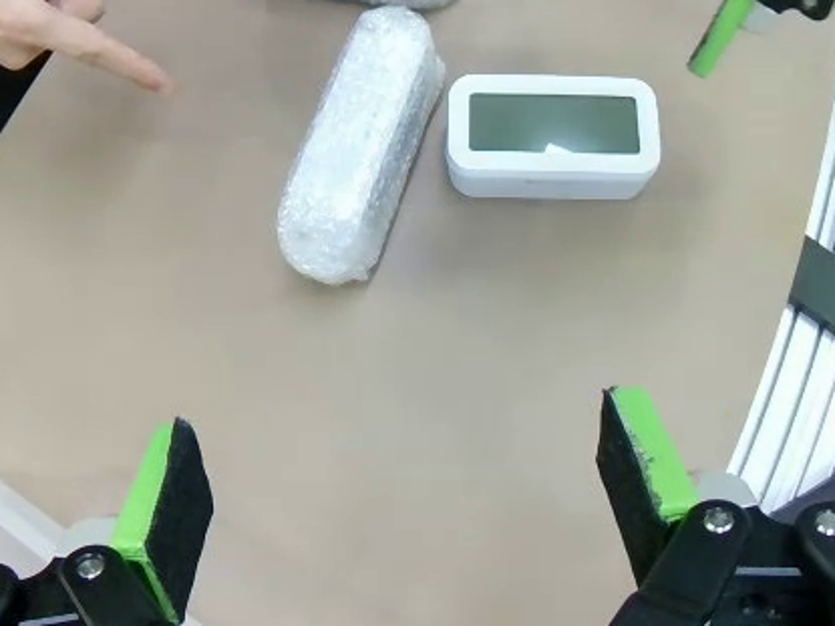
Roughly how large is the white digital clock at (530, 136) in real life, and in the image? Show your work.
True size ≈ 13.6 cm
Edges: (447, 136), (658, 136)
Size in the image = 658 - 447 = 211 px
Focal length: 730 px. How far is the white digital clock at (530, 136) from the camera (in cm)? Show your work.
Depth = focal length · true size / size in the image = 730 · 13.6 / 211 = 47.1 cm
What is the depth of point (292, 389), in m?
0.46
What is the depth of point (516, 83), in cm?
45.8
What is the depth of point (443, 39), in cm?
52.8
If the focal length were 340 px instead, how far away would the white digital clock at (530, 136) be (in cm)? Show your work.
Depth = focal length · true size / size in the image = 340 · 13.6 / 211 = 21.9 cm
